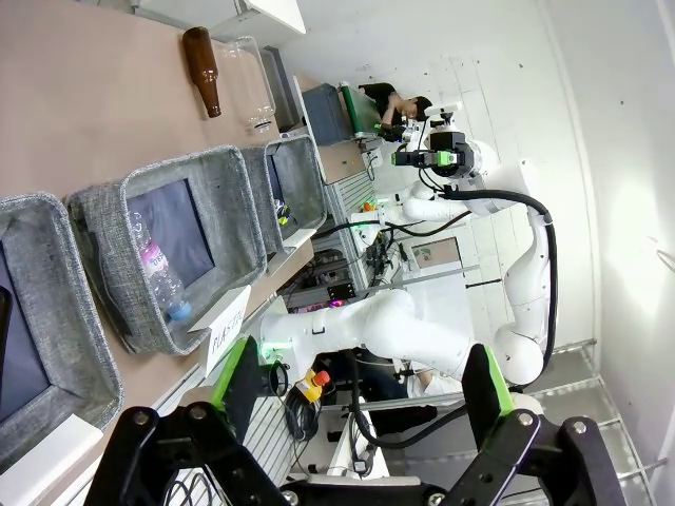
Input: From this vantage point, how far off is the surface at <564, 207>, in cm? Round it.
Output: 299 centimetres
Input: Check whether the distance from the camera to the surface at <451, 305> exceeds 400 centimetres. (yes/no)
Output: no
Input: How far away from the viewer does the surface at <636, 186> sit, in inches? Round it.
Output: 78 inches
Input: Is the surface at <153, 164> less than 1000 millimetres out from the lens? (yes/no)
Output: yes
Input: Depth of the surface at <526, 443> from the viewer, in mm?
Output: 83 millimetres
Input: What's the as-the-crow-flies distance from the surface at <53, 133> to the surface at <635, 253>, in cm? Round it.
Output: 305 centimetres
